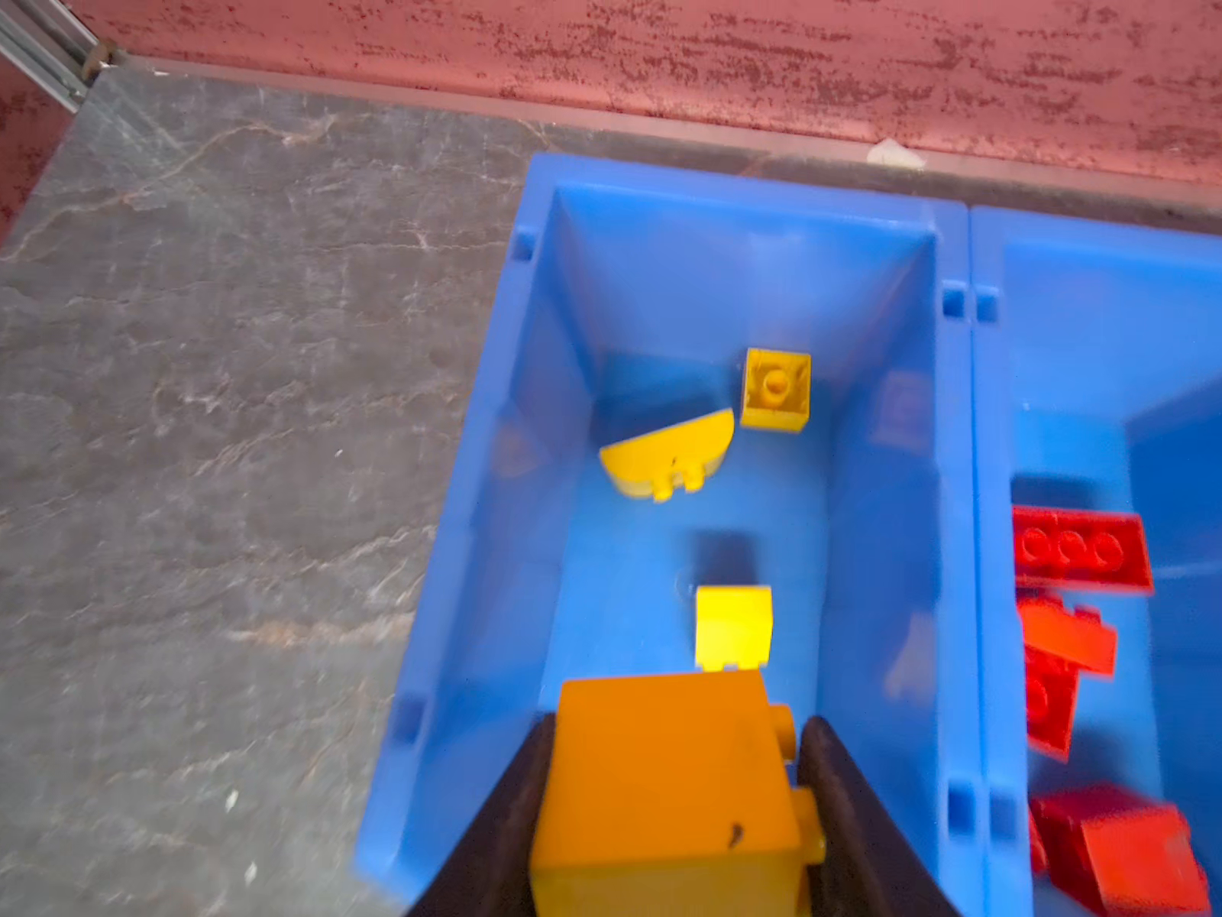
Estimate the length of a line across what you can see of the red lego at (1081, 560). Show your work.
Physical span ≈ 3.3 cm
Endpoints: (1080, 589), (1085, 511)
Span in the image = √((1085 - 1080)² + (589 - 511)²) = 78 px
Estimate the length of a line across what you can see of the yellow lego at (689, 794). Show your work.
Physical span ≈ 4.0 cm
Endpoints: (544, 794), (811, 794)
Span in the image = 811 - 544 = 267 px
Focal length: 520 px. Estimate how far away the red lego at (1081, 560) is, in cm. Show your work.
Depth = focal length · physical span / span in the image = 520 · 3.3 / 78 = 22.0 cm
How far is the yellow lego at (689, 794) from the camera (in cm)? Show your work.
Depth = focal length · physical span / span in the image = 520 · 4.0 / 267 = 7.8 cm
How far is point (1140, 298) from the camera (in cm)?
18.5
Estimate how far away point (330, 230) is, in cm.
30.5
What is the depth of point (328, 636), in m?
0.24
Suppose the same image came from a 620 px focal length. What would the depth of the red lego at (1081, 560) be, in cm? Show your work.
Depth = focal length · physical span / span in the image = 620 · 3.3 / 78 = 26.2 cm
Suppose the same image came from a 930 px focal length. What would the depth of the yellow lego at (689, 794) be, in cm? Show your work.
Depth = focal length · physical span / span in the image = 930 · 4.0 / 267 = 13.9 cm
